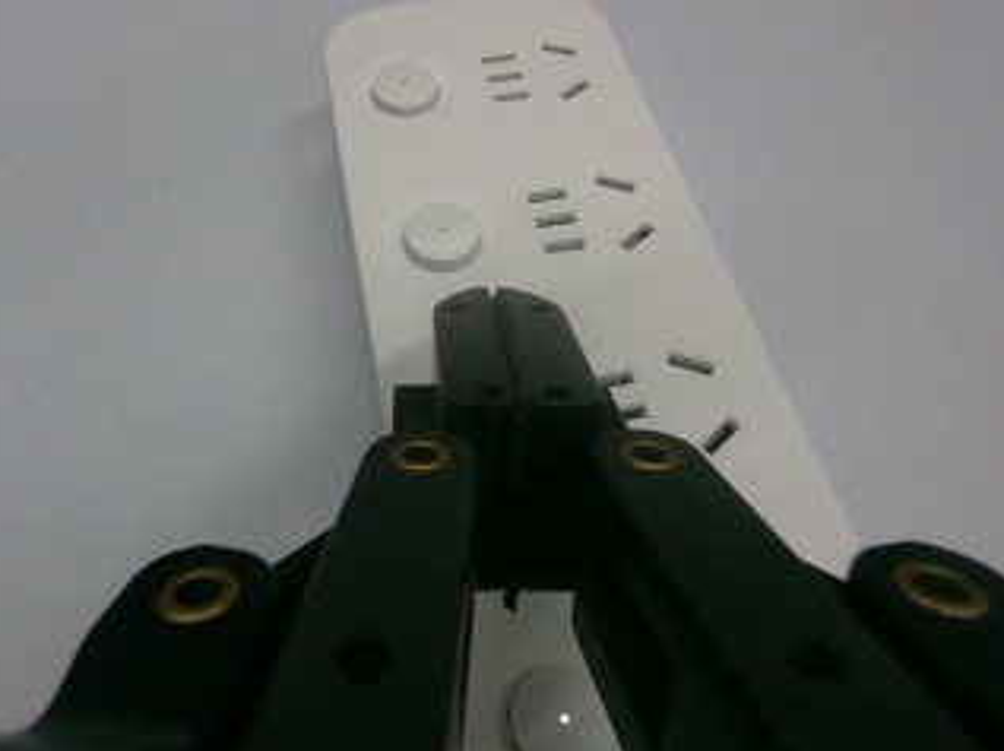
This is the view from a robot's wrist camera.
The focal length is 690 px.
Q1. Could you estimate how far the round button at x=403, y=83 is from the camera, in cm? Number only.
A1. 15.0

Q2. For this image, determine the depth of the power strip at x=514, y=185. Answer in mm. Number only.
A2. 140

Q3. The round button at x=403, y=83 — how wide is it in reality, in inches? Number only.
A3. 0.6

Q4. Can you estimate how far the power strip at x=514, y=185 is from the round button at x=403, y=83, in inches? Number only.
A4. 1.4

